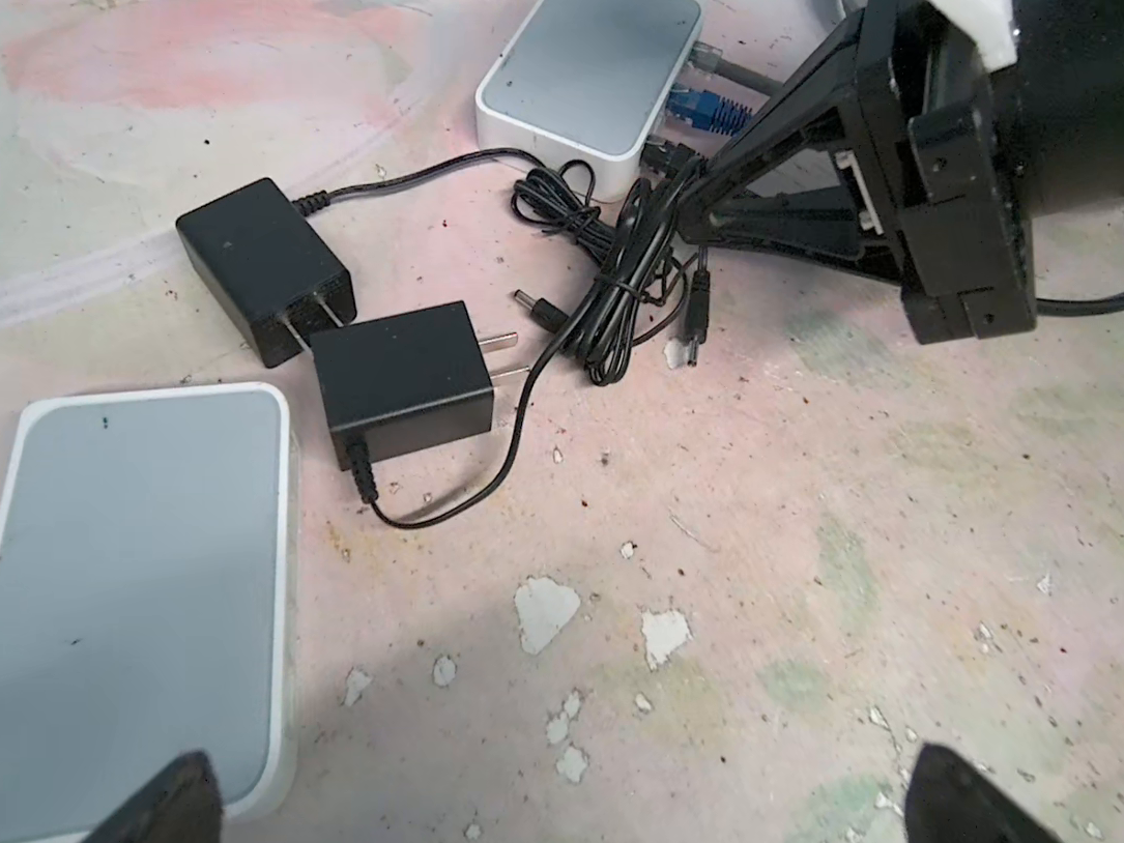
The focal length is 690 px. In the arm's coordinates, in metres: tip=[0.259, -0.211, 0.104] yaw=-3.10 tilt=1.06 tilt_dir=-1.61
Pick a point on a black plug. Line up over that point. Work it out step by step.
Black plug: pixel (283, 286)
Where the gripper would land: (495, 824)
Offset right in the image ≈ -0.074 m
Offset up in the image ≈ 0.134 m
Image right, in the arm's axes = (cos(yaw), sin(yaw)) = (cos(-3.10), sin(-3.10)) = (-0.999, -0.042)
Image up, in the arm's axes = (-sin(yaw), cos(yaw)) = (0.042, -0.999)
Move = offset right × image right + offset up × image up = -0.074 × (-0.999, -0.042) + 0.134 × (0.042, -0.999) = (0.080, -0.131) m
Goal = tip + move = (0.259, -0.211) + (0.080, -0.131) = (0.339, -0.342) m
Length of the move = √(0.080² + (-0.131)²) = 0.153 m
Already lined up (within 0.02 m)? 0.153 ≥ 0.02, so no
